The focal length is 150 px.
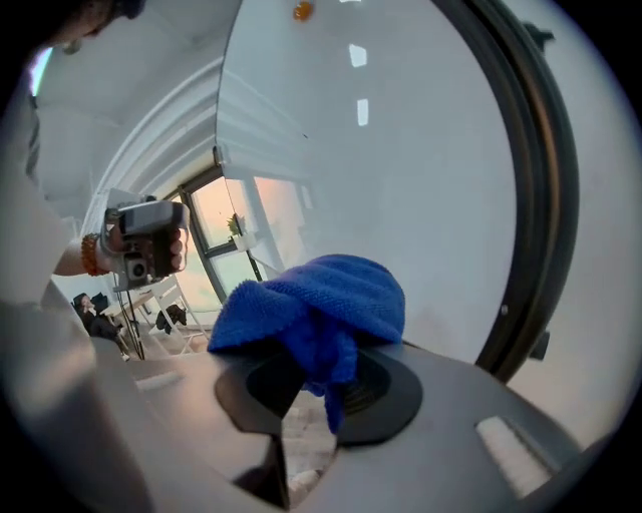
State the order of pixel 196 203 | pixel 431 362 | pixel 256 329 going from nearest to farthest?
pixel 431 362 < pixel 256 329 < pixel 196 203

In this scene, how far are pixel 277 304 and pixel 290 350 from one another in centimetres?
3.2

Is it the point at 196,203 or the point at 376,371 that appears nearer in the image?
the point at 376,371

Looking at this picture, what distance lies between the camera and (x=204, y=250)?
165.3cm

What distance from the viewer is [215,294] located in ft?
5.95

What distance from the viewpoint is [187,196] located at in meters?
1.43

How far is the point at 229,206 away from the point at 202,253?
0.74 meters

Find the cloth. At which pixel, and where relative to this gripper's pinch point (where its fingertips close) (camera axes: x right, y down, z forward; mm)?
[323,302], offset (9, -27, -27)

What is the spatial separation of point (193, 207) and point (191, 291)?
1.26 metres

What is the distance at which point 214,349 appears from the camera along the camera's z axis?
0.06 metres

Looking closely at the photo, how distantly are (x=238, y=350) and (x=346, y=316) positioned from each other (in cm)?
6.3

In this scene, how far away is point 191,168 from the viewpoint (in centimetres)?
114.9

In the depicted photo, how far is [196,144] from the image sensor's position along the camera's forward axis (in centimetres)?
98.6

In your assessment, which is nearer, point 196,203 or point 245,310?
point 245,310

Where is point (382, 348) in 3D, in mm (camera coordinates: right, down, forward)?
(35, 52, 72)

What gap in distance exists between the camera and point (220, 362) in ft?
0.18

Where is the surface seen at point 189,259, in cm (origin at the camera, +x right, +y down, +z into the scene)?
(-178.5, 6.0, 168.1)

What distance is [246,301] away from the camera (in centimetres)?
7.5
